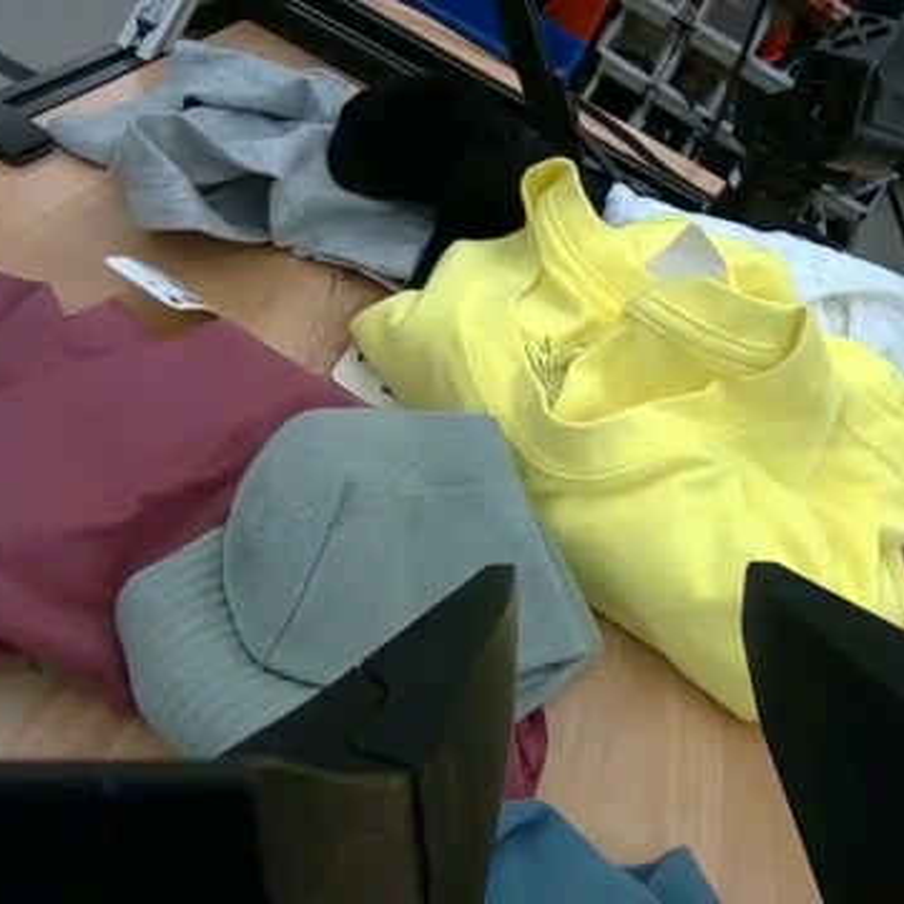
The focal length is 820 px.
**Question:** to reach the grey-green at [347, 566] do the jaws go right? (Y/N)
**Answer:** N

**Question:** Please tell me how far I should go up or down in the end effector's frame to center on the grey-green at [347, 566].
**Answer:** Down 2.0 inches

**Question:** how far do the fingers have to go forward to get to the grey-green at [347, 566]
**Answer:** Approx. 4.0 inches

